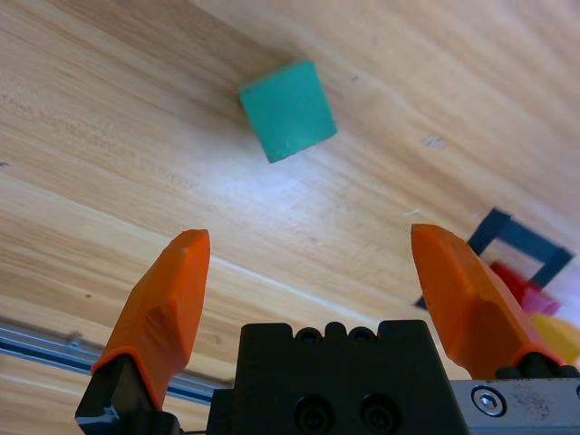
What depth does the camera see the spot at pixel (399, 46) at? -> 0.213 m
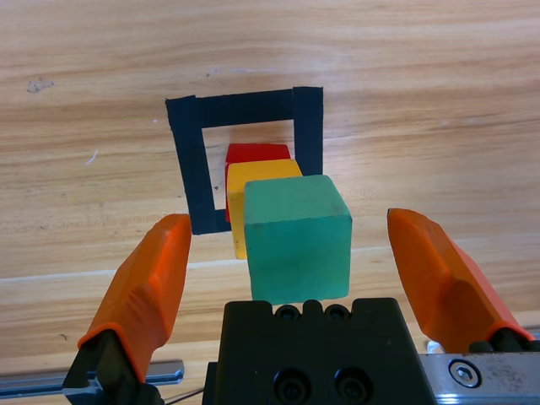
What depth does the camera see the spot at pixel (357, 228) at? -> 0.265 m
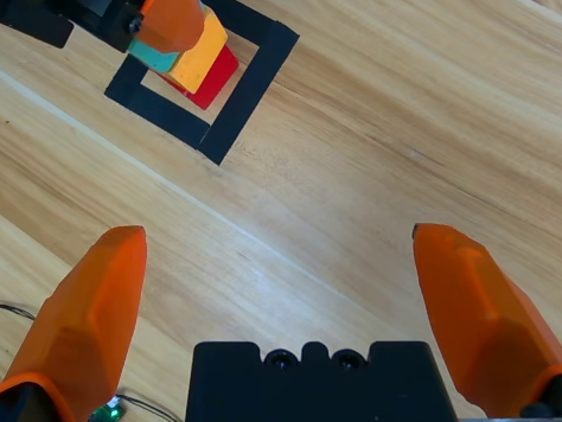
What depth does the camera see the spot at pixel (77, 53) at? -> 0.333 m
